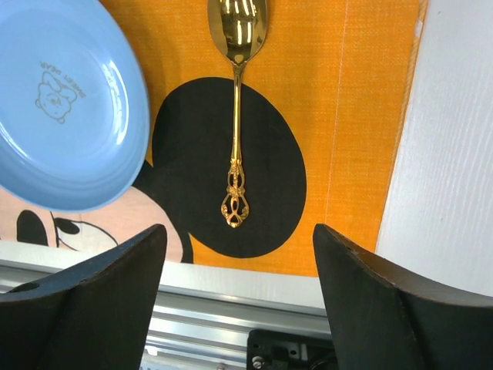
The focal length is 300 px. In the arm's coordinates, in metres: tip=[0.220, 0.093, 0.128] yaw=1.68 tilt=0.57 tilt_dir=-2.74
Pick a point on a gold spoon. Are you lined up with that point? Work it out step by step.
Gold spoon: at (236, 21)
Going straight down, the gripper lands at: (265, 168)
Gap right in the picture ≈ -0.020 m
Gap up in the picture ≈ 0.108 m
Picture right, in the arm's axes = (cos(yaw), sin(yaw)) = (cos(1.68), sin(1.68)) = (-0.109, 0.994)
Picture up, in the arm's axes = (-sin(yaw), cos(yaw)) = (-0.994, -0.109)
Move = gap right × picture right + gap up × picture up = -0.020 × (-0.109, 0.994) + 0.108 × (-0.994, -0.109) = (-0.105, -0.032) m
Goal = tip + move = (0.220, 0.093) + (-0.105, -0.032) = (0.115, 0.061) m
Length of the move = √((-0.105)² + (-0.032)²) = 0.110 m
Lined up (within 0.02 m)? 0.110 ≥ 0.02, so no
